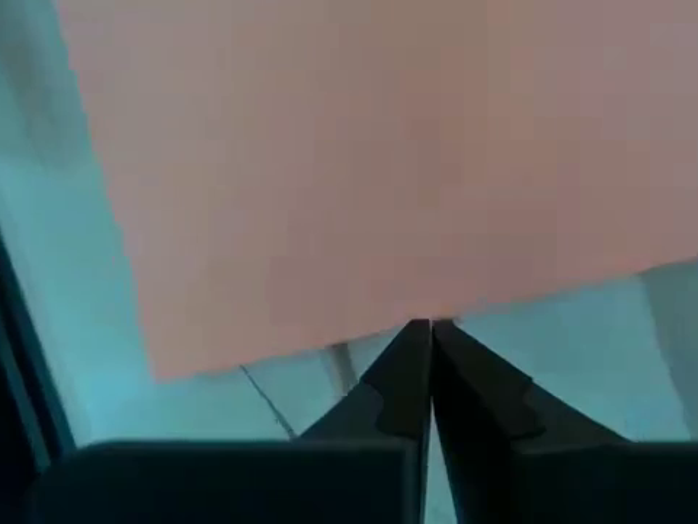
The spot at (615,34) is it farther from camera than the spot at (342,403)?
yes
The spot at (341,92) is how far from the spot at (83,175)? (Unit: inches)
3.6in
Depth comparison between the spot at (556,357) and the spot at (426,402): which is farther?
the spot at (556,357)
